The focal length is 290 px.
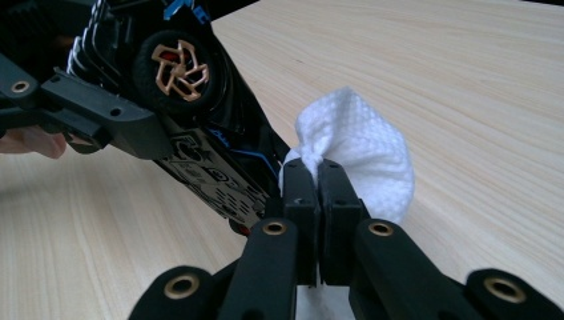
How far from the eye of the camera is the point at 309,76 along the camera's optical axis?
30.6 cm

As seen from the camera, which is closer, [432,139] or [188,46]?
[188,46]

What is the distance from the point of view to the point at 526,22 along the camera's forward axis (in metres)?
0.309

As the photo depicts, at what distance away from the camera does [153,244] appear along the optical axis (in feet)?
0.645

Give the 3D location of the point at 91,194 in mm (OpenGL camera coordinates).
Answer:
(-160, -29, -241)

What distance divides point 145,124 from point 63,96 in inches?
1.12

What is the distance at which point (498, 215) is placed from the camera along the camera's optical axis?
0.558ft

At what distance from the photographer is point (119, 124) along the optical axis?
0.296 feet

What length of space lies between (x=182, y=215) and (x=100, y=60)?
13.9 centimetres

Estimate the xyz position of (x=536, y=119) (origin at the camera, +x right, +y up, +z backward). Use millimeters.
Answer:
(191, 30, -215)

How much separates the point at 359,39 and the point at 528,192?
9.55 inches

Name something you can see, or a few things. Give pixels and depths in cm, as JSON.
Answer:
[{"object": "bunched wipe", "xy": [359, 147], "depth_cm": 11.8}, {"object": "gold-spoked wheel", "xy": [176, 70], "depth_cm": 9.3}]

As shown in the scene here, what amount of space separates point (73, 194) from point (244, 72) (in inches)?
8.17

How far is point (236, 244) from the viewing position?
0.187 metres

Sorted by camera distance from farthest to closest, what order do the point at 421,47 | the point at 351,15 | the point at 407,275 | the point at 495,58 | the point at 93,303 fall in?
the point at 351,15 → the point at 421,47 → the point at 495,58 → the point at 93,303 → the point at 407,275

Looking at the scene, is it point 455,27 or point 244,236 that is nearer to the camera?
point 244,236

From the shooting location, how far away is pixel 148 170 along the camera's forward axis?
0.249 m

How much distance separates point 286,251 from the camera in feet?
0.199
